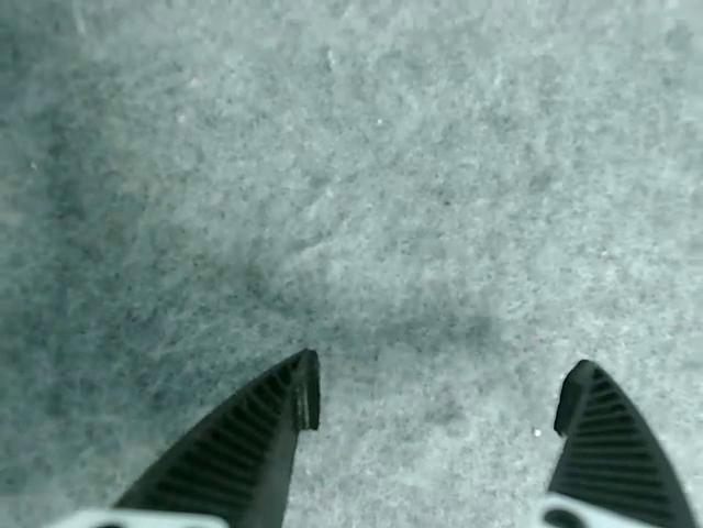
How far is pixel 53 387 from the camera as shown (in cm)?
13.3

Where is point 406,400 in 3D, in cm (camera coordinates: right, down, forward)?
(1.2, 3.8, 13.9)

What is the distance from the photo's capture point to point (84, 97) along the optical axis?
13.4 centimetres

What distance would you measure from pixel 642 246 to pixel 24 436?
179 mm

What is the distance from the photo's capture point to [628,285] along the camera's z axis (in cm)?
14.4

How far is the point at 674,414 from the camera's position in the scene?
0.473 ft

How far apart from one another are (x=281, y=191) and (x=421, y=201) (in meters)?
0.039

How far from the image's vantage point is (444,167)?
0.140 m

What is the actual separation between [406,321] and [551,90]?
7.8 centimetres

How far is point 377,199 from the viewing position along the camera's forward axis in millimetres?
139

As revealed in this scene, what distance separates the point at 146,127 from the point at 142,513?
3.89 inches

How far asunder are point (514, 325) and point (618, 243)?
3.9cm

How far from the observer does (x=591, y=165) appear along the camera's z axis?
0.144m

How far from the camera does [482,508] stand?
0.140 metres

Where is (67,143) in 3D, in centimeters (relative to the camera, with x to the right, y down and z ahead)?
(-8.0, -3.2, 13.4)

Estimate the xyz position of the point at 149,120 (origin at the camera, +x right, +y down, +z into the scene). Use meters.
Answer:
(-0.059, -0.039, 0.135)

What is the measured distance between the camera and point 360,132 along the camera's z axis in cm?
13.9

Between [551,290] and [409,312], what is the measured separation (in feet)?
0.136
